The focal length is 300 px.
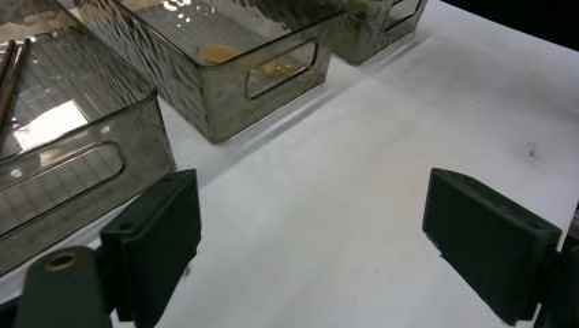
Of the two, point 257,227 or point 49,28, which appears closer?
point 257,227

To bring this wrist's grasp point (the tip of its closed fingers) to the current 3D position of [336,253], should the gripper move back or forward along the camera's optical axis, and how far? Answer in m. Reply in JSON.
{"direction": "forward", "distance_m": 0.090}

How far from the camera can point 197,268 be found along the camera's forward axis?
0.19 m

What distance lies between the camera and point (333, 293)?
0.19 meters

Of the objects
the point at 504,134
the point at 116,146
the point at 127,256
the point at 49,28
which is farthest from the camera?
the point at 49,28

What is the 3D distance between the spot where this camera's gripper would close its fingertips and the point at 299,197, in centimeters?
11.7

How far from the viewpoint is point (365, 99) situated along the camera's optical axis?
0.31 metres

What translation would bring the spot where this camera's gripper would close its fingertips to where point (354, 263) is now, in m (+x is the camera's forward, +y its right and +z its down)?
(0.087, 0.034, 0.060)

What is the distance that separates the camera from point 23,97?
26.4cm

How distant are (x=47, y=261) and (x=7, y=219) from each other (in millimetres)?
188

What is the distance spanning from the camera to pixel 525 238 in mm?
64

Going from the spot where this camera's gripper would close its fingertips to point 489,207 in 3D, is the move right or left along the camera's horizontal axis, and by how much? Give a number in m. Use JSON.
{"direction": "right", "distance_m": 0.040}

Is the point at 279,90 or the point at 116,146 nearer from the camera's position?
the point at 116,146

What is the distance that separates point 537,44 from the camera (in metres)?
0.43

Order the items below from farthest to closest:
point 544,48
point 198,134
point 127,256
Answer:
point 544,48
point 198,134
point 127,256

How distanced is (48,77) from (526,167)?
18.08 inches

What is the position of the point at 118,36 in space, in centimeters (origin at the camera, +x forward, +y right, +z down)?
(27.9, -16.3, -12.1)

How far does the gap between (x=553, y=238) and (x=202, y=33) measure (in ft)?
1.25

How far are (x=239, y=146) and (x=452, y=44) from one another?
34.4 cm

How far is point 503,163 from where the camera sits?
27.2 centimetres

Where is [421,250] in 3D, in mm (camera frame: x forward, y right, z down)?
(211, 94, 62)

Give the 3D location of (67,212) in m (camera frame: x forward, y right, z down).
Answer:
(0.177, -0.134, 0.029)

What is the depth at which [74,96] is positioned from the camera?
0.884ft

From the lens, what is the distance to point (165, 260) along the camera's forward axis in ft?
0.24

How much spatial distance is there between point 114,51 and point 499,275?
0.23 meters

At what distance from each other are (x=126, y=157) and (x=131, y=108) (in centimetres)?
3.5

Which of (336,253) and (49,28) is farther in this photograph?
(49,28)
